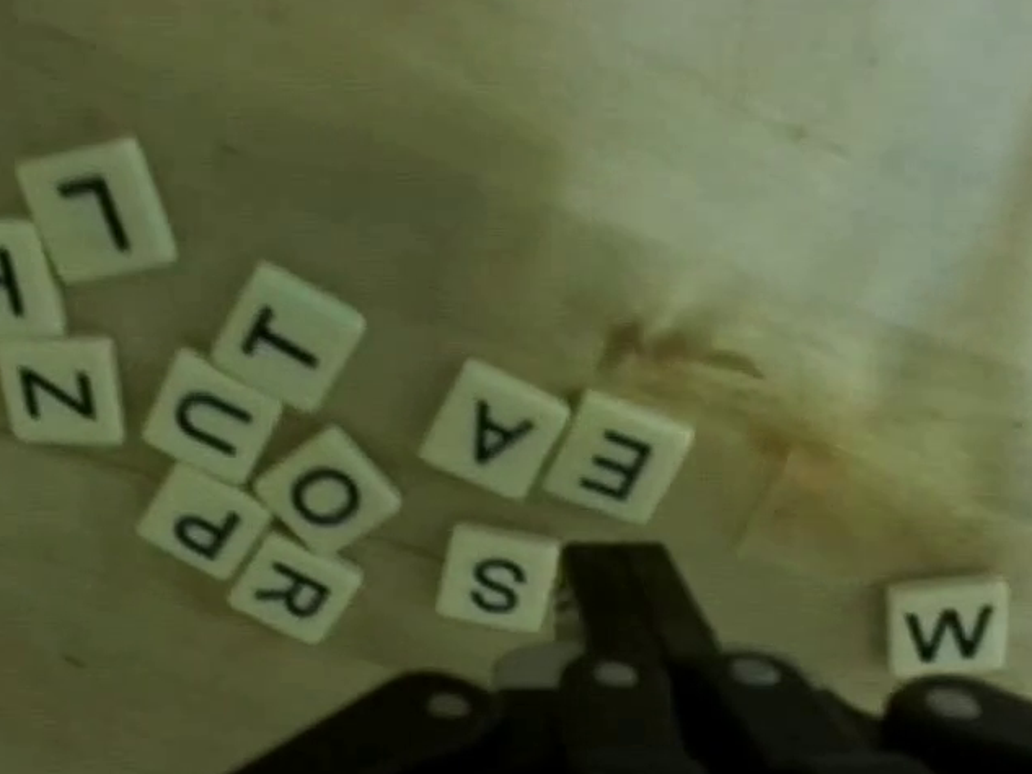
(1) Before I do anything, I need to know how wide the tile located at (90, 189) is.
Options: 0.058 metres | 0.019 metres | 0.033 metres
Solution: 0.019 metres
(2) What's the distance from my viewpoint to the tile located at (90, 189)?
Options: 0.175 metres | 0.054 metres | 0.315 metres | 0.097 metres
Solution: 0.175 metres
